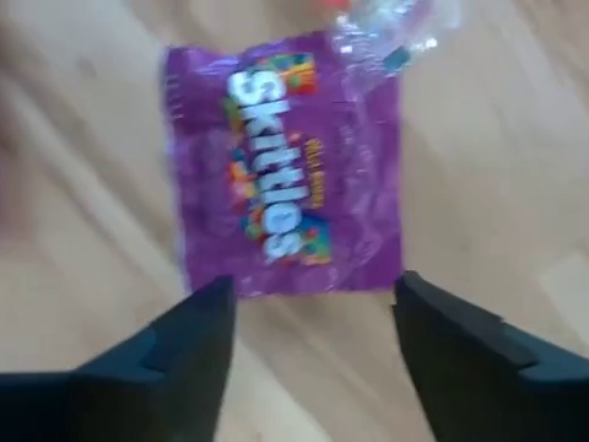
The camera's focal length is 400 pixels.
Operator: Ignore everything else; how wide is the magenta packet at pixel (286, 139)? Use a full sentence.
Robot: Width-wise, the magenta packet at pixel (286, 139) comes in at 7.2 cm.
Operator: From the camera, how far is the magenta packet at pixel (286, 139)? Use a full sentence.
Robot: The picture puts the magenta packet at pixel (286, 139) at a depth of 12.3 cm.
